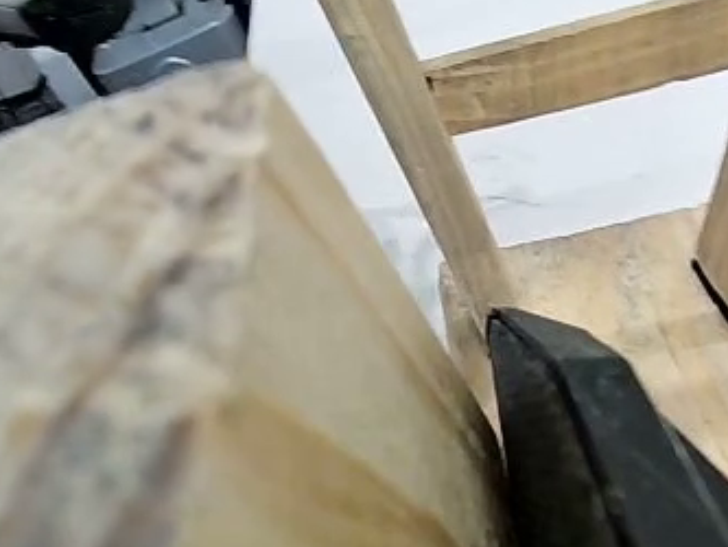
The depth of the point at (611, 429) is 6.3 cm.
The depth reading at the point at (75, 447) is 4.9 cm.
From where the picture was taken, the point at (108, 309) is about 5.5 cm away.
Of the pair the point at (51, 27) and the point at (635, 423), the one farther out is the point at (51, 27).
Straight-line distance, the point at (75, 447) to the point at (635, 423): 4.9 cm.
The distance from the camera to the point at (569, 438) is 6.5 cm.
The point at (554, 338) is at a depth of 7.6 cm.
